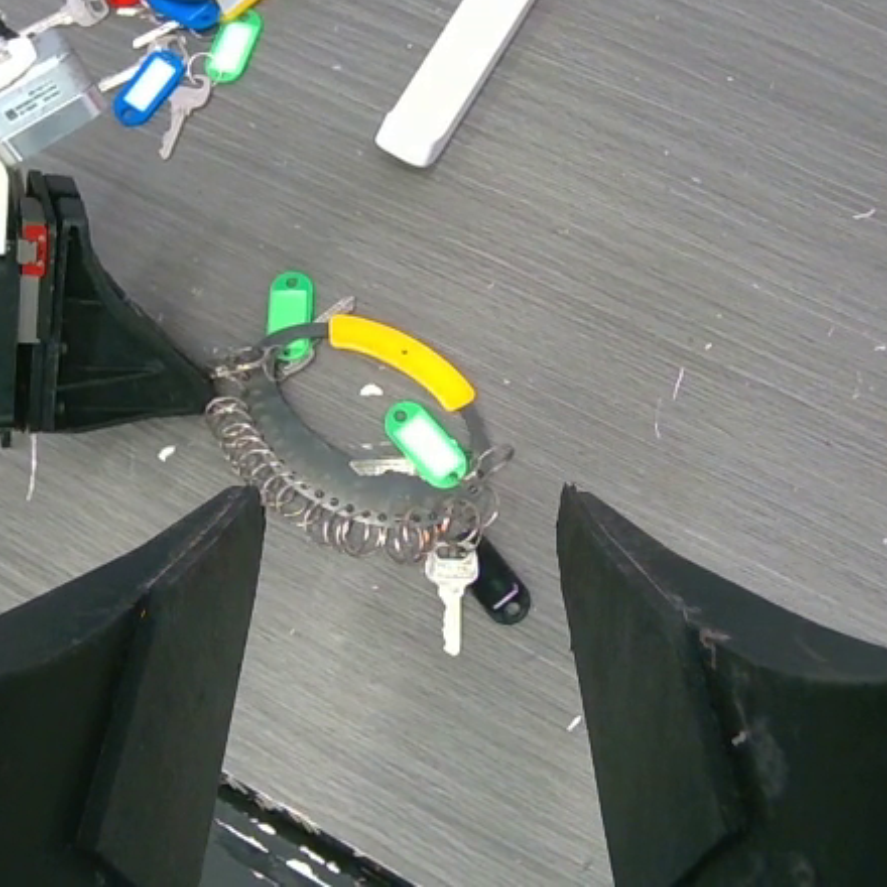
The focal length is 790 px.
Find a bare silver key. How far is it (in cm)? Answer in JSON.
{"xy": [454, 575], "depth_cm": 37.4}
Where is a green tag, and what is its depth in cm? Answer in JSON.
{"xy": [238, 35], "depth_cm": 43.6}
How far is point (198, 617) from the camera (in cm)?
10.9
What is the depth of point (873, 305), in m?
0.397
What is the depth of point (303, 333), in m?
0.399
